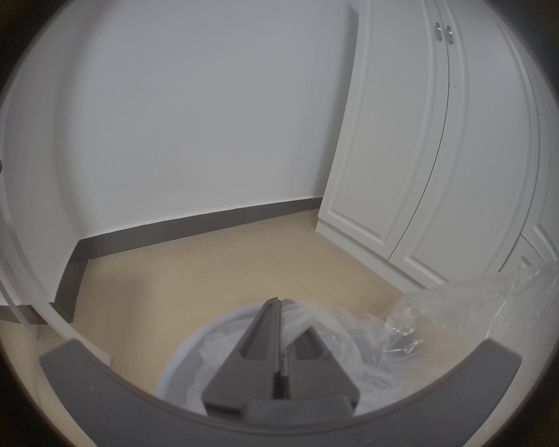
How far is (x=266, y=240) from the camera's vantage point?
67.5 centimetres

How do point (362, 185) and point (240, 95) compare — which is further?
point (362, 185)

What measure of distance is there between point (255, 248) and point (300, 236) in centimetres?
25.3

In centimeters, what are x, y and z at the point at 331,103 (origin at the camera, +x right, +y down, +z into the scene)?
(29.9, -69.6, 69.8)

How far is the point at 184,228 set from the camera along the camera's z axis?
570mm

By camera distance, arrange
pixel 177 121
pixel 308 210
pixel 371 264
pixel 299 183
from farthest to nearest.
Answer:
pixel 308 210, pixel 299 183, pixel 371 264, pixel 177 121

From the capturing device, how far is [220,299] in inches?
15.09

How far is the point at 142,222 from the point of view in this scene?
446 mm

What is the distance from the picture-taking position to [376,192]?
20.41 inches

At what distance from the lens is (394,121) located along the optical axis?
0.393 meters

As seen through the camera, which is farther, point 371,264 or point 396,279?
point 371,264

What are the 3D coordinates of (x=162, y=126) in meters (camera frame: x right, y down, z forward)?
(-0.373, -0.310, 0.352)

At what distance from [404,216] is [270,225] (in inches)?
24.01

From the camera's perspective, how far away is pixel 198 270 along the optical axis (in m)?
0.456

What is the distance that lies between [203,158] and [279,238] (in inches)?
18.54

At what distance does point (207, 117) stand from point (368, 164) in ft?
2.042

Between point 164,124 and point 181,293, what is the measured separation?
526 mm

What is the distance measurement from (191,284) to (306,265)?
41.3 cm

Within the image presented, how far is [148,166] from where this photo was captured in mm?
385

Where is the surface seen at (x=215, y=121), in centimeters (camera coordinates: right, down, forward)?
(-22.8, -36.3, 44.9)

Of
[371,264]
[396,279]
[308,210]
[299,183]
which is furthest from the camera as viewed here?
[308,210]

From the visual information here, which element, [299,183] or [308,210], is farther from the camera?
[308,210]

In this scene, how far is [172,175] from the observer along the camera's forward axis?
0.452m
